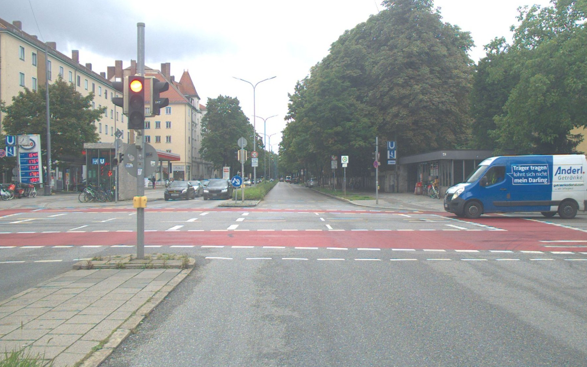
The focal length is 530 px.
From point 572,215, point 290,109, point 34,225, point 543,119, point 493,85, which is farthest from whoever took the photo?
point 290,109

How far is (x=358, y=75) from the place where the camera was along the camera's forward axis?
167ft

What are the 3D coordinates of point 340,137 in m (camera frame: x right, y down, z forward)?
(4.08, -3.81, 46.57)

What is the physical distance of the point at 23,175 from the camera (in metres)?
45.1

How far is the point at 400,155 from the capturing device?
160ft

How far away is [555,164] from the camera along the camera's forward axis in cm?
2094

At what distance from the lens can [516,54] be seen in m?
28.7

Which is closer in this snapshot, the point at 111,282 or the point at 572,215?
the point at 111,282

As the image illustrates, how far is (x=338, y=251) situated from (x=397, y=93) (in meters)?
36.3

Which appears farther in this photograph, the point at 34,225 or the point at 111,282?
the point at 34,225

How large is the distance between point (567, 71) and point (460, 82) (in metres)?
22.4

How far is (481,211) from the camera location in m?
21.0

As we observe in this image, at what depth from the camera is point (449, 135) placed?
47.3m

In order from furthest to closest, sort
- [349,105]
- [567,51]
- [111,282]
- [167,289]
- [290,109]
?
1. [290,109]
2. [349,105]
3. [567,51]
4. [111,282]
5. [167,289]

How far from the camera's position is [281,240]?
1344 cm

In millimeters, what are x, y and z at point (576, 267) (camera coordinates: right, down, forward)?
(5024, 1418, 9449)

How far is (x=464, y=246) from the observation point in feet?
39.7

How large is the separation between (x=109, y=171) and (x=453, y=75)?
30.1 meters

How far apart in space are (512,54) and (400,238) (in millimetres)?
19531

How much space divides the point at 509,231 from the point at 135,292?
12.0m

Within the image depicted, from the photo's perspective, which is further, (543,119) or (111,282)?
(543,119)

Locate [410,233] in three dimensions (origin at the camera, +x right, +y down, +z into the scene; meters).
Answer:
(3.24, 1.33, 14.76)

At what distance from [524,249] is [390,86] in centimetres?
3643
